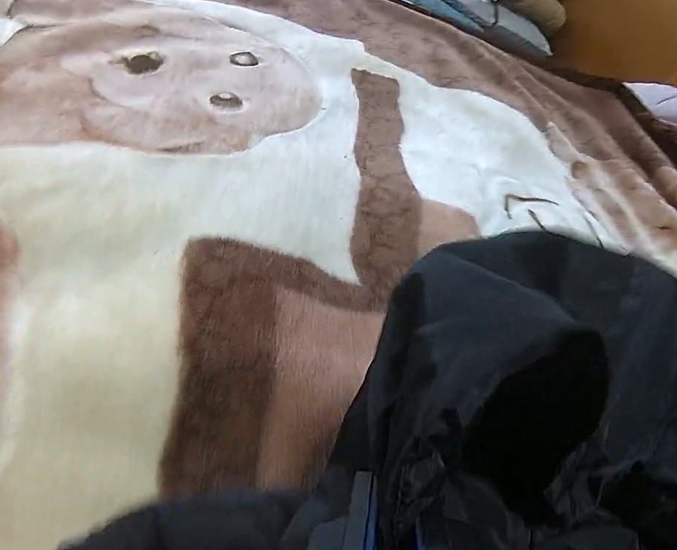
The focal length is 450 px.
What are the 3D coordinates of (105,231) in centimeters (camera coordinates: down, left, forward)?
(-3.6, 16.2, 28.7)

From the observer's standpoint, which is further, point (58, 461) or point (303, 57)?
point (303, 57)

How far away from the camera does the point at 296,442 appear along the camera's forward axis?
0.249 metres

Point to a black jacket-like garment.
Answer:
[588,367]

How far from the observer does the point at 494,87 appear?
64.2cm

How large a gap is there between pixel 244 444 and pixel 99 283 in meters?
0.138

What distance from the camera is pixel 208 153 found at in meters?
0.363

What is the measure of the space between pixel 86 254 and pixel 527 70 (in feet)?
2.709

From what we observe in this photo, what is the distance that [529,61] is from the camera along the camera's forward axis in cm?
81.3

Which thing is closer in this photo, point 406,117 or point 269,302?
point 269,302

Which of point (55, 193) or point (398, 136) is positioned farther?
point (398, 136)

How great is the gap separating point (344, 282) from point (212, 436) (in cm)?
14.6

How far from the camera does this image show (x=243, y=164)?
368mm

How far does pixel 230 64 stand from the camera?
0.459m

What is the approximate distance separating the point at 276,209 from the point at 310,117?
0.145 m

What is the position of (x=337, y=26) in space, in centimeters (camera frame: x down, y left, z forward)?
(-37.2, 1.4, 60.2)

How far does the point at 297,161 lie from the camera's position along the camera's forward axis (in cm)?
39.3

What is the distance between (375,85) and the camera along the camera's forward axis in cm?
52.7
